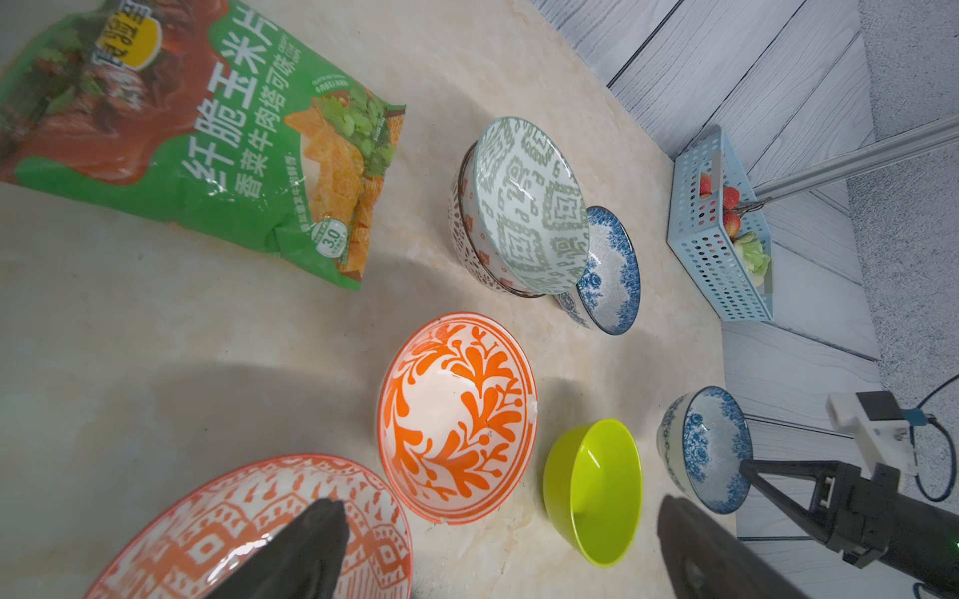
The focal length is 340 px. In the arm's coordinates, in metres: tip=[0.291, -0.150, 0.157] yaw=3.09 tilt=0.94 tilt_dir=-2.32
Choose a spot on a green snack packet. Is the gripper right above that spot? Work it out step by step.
Green snack packet: pixel (175, 115)
Spot straight below the gripper: (331, 442)
Gap right in the image ≈ -0.086 m
Gap up in the image ≈ 0.138 m
Image right, in the arm's axes = (cos(yaw), sin(yaw)) = (cos(3.09), sin(3.09)) = (-0.999, 0.052)
Image up, in the arm's axes = (-sin(yaw), cos(yaw)) = (-0.052, -0.999)
Move = gap right * image right + gap up * image up = -0.086 * (-0.999, 0.052) + 0.138 * (-0.052, -0.999) = (0.079, -0.142) m
Target = tip + move = (0.291, -0.150) + (0.079, -0.142) = (0.370, -0.292) m
Distance to move = sqrt(0.079^2 + (-0.142)^2) = 0.162 m
Lined up (within 0.02 m)? 0.162 >= 0.02, so no
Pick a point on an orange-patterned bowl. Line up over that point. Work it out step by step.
Orange-patterned bowl: pixel (457, 398)
Spot straight below the gripper: (331, 442)
Gap right in the image ≈ 0.080 m
Gap up in the image ≈ 0.022 m
Image right, in the arm's axes = (cos(yaw), sin(yaw)) = (cos(3.09), sin(3.09)) = (-0.999, 0.052)
Image up, in the arm's axes = (-sin(yaw), cos(yaw)) = (-0.052, -0.999)
Move = gap right * image right + gap up * image up = 0.080 * (-0.999, 0.052) + 0.022 * (-0.052, -0.999) = (-0.081, -0.018) m
Target = tip + move = (0.291, -0.150) + (-0.081, -0.018) = (0.210, -0.168) m
Distance to move = sqrt((-0.081)^2 + (-0.018)^2) = 0.083 m
Lined up already (within 0.02 m)? 0.083 >= 0.02, so no
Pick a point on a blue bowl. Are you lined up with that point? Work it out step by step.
Blue bowl: pixel (601, 304)
Spot straight below the gripper: (331, 442)
Gap right in the image ≈ 0.247 m
Gap up in the image ≈ 0.108 m
Image right, in the arm's axes = (cos(yaw), sin(yaw)) = (cos(3.09), sin(3.09)) = (-0.999, 0.052)
Image up, in the arm's axes = (-sin(yaw), cos(yaw)) = (-0.052, -0.999)
Move = gap right * image right + gap up * image up = 0.247 * (-0.999, 0.052) + 0.108 * (-0.052, -0.999) = (-0.252, -0.095) m
Target = tip + move = (0.291, -0.150) + (-0.252, -0.095) = (0.039, -0.245) m
Distance to move = sqrt((-0.252)^2 + (-0.095)^2) = 0.269 m
Lined up (within 0.02 m)? 0.269 >= 0.02, so no
